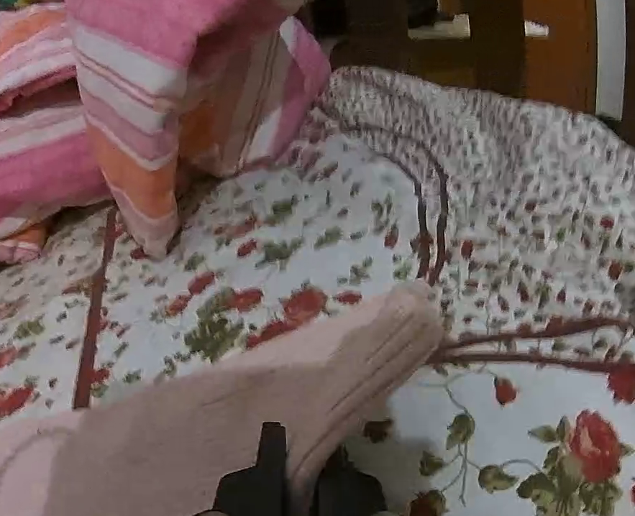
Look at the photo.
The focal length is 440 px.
[request] Which is closer to the camera if you compare point (310,323) and point (226,218)?
a) point (310,323)
b) point (226,218)
[reply] a)
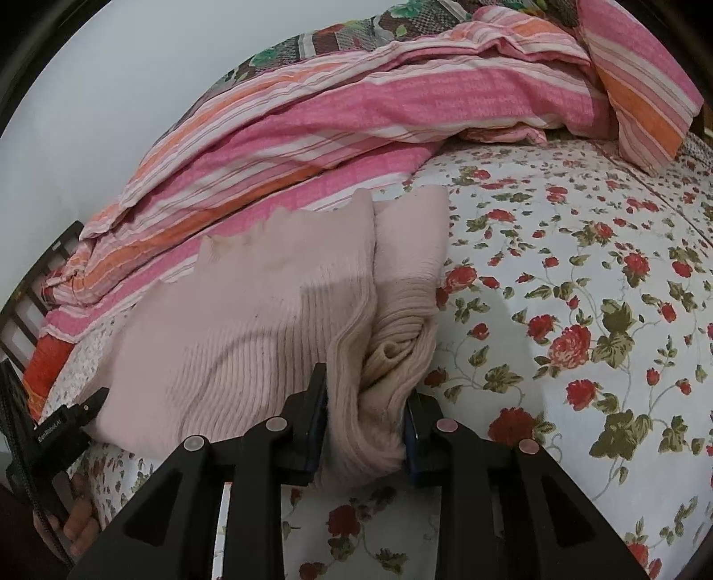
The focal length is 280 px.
[request] Which is closer to the camera if you compare point (493,237) and point (581,264)?
a) point (581,264)
b) point (493,237)
[reply] a)
